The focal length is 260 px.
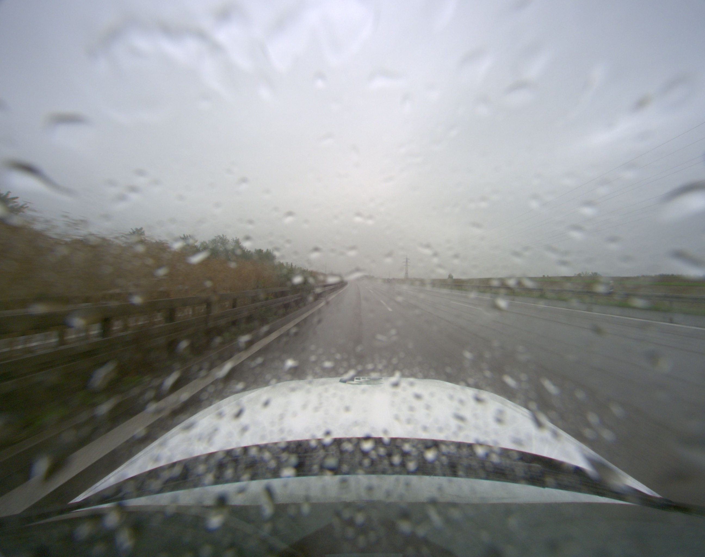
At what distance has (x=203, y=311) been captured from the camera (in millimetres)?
8069

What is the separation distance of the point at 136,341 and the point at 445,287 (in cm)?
4181

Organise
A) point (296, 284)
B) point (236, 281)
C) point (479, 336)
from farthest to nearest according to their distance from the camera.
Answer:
point (296, 284), point (236, 281), point (479, 336)

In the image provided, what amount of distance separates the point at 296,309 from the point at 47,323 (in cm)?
941

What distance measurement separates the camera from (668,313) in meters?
11.6

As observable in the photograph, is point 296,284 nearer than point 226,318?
No

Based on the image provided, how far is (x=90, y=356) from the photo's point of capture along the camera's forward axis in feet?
10.9

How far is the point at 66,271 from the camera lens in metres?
3.78

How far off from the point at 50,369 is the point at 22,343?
1650mm

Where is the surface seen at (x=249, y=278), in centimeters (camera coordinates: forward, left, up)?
(977, 399, -7)

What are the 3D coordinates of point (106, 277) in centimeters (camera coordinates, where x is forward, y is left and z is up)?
(422, 402, 0)

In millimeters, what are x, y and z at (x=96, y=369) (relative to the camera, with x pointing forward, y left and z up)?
(3662, 3615, -1265)

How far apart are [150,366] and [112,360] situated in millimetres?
428

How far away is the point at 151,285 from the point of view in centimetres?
514

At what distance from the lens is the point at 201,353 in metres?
5.10

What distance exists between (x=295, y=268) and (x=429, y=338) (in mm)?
8760

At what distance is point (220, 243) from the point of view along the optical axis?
59.9m

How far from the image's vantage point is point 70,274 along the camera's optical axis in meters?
3.64

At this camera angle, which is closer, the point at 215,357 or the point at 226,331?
the point at 215,357

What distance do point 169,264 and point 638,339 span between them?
11.3m

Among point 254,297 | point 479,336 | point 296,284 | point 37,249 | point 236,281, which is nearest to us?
point 37,249

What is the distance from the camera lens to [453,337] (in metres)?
6.82

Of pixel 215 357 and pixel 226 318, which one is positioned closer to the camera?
pixel 215 357
